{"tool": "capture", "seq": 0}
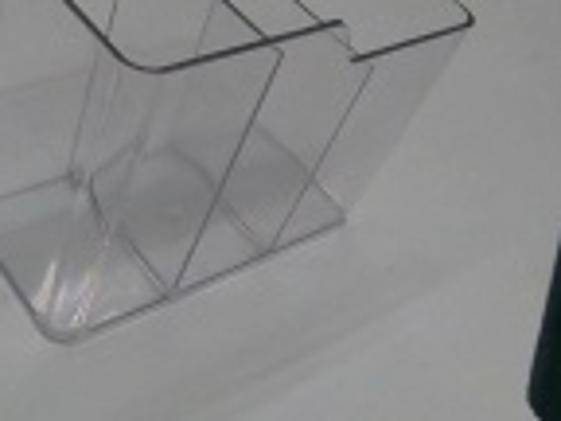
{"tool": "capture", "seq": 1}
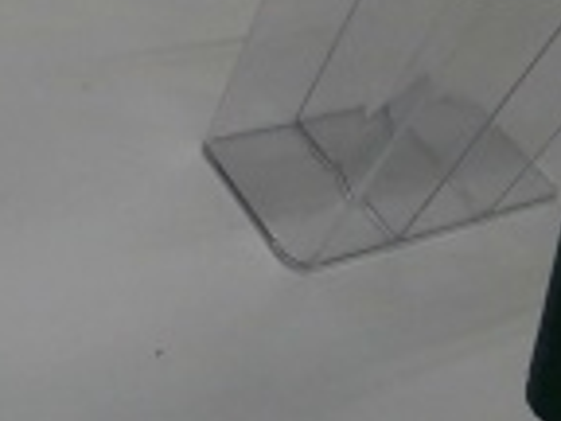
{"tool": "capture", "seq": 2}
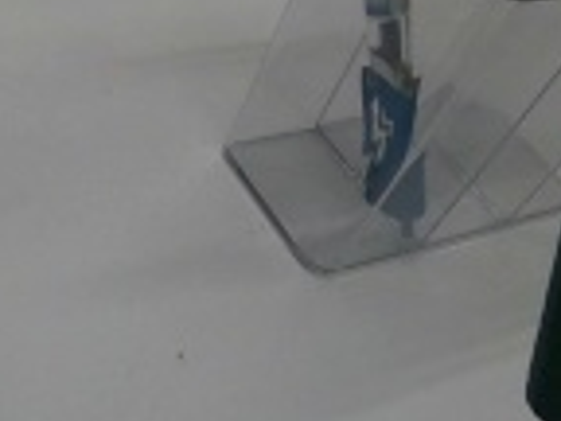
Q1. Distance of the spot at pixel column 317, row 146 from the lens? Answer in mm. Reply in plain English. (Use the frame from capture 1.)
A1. The distance between the lens and the spot at pixel column 317, row 146 is 251 millimeters.

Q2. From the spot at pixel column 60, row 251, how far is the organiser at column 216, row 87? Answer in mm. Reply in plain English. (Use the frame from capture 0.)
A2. The direct distance between the spot at pixel column 60, row 251 and the organiser at column 216, row 87 works out to 66 millimeters.

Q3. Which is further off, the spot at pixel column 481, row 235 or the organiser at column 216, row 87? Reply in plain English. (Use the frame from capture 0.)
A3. Of the spot at pixel column 481, row 235 and the organiser at column 216, row 87, the more remote from the camera is the spot at pixel column 481, row 235.

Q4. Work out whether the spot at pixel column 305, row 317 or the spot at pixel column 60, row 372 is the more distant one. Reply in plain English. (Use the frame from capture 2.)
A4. Checking the spot at pixel column 305, row 317 against the spot at pixel column 60, row 372, the farther from the camera turns out to be the spot at pixel column 305, row 317.

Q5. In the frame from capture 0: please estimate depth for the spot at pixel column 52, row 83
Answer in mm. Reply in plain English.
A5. The spot at pixel column 52, row 83 lies at roughly 197 millimeters from the camera.

